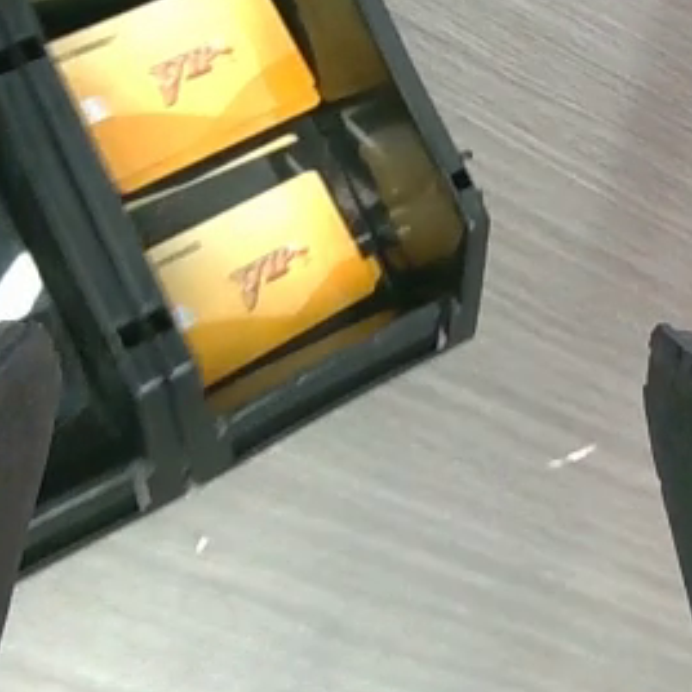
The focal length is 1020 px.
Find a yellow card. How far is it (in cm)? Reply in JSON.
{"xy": [189, 76], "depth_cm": 37.0}
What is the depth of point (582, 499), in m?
0.425
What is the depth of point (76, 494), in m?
0.312
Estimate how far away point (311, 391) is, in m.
0.351
